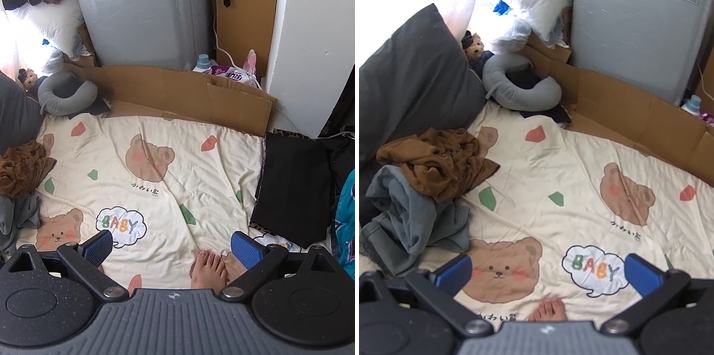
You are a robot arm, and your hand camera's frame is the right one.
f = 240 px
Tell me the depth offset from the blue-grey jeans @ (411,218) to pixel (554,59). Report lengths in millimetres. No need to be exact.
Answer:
368
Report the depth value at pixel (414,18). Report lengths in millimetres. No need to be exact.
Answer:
539
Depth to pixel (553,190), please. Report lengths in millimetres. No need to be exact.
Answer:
716
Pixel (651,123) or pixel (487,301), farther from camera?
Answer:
pixel (651,123)
